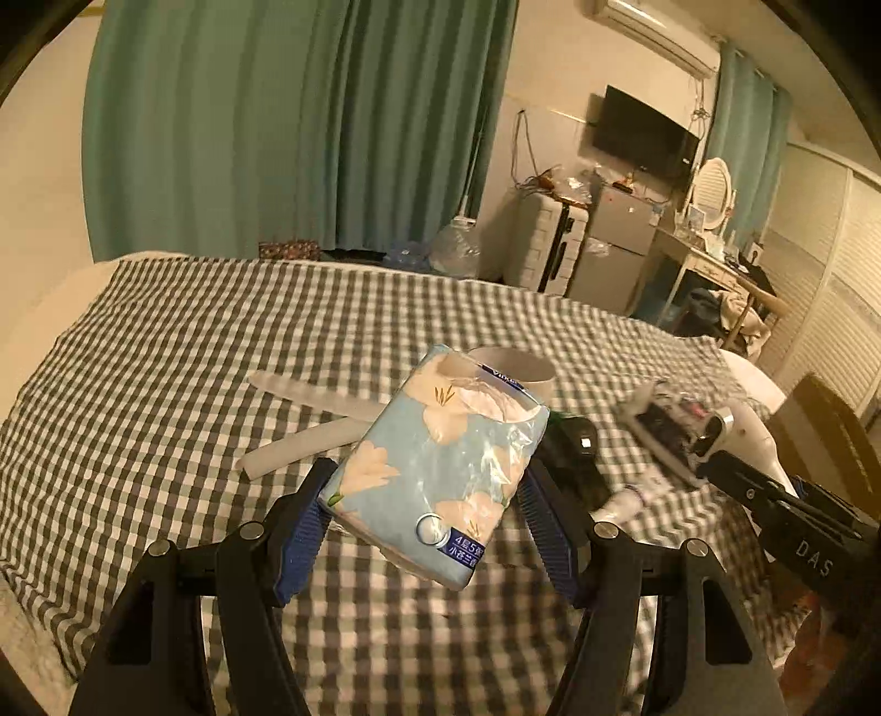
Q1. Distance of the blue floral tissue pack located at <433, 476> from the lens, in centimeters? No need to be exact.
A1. 10 centimeters.

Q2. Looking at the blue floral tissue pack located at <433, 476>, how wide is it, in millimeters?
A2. 48 millimeters.

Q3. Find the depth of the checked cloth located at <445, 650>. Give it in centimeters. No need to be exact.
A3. 15 centimeters.

